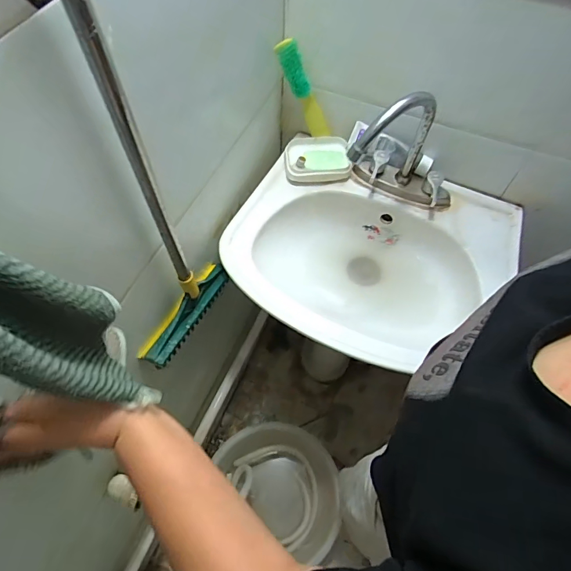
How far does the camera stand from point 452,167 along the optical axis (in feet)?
2.353

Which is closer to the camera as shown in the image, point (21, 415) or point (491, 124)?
point (21, 415)

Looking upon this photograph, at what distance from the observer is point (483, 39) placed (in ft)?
1.830

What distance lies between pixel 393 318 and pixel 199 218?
370 millimetres

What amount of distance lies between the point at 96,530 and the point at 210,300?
1.484ft

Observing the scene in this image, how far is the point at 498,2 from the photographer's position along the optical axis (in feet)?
1.661

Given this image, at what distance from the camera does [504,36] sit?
54.4 centimetres

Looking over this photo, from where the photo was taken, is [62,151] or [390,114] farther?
[390,114]

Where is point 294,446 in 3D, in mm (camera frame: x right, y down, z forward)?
(24, 438, 1117)

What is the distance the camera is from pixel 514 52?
558mm

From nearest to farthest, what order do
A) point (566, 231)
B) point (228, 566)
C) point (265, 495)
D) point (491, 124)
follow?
point (228, 566), point (491, 124), point (566, 231), point (265, 495)

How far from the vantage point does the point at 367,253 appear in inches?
31.52

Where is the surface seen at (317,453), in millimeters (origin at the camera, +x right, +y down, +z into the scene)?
(88, 460, 1124)

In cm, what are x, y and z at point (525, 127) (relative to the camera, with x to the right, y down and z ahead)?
(36.8, -24.2, 63.0)

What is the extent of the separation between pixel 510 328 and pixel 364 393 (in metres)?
1.090

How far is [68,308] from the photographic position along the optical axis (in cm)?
30.8

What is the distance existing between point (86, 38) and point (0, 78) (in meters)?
0.072

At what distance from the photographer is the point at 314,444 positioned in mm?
1123

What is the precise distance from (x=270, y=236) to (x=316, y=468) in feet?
2.400

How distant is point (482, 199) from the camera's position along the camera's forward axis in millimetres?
732

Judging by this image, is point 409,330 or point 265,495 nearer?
point 409,330

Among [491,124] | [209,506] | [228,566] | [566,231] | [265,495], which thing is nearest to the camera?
[228,566]

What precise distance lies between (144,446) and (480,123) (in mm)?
661
